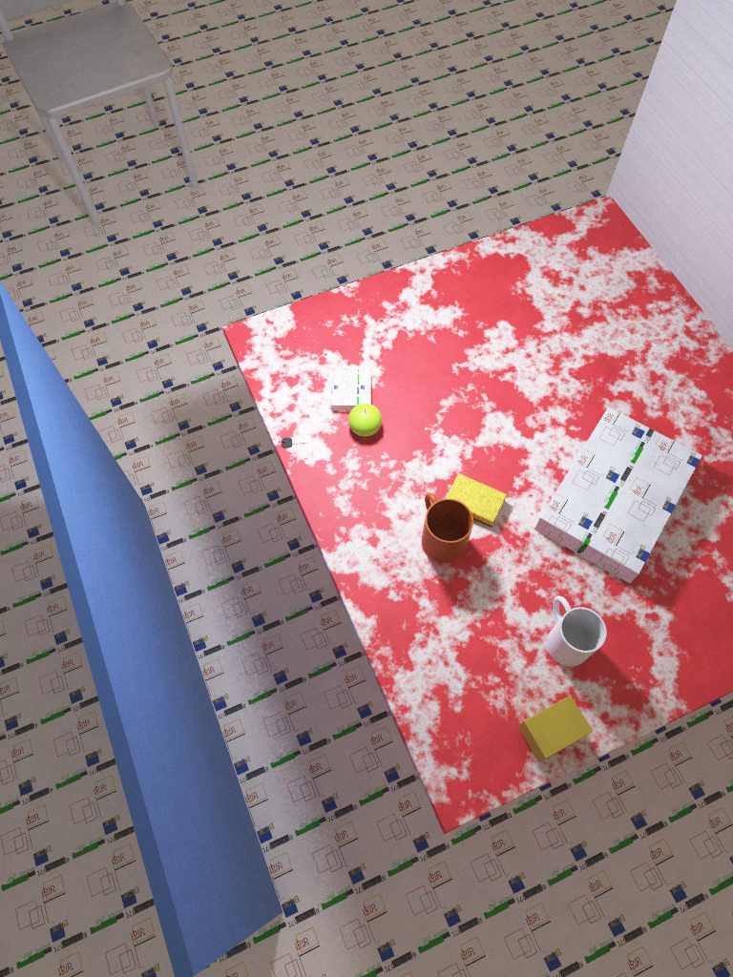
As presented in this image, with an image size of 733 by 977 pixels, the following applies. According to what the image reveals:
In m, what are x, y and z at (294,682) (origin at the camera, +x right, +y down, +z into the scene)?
(-0.188, 0.507, 1.940)

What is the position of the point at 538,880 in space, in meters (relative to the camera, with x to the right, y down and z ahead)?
(0.403, 0.917, 1.739)

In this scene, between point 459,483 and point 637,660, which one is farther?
point 459,483

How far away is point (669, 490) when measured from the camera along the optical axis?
1395 millimetres

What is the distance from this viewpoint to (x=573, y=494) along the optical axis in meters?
1.39

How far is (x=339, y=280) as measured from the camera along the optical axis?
8.317ft

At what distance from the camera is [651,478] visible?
1406 millimetres

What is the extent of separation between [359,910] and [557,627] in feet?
3.07

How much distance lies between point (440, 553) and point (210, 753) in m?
0.68

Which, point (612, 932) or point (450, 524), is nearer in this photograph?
point (450, 524)

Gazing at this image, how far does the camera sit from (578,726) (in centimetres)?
121.0

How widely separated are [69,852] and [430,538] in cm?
121.5

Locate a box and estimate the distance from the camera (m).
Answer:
[554,728], 1.208 m

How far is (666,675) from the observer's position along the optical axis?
1299 millimetres

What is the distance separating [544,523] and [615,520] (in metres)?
0.13

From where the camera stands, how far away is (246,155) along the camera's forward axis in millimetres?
2800

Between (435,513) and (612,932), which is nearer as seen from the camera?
(435,513)

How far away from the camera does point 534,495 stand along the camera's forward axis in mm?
1453
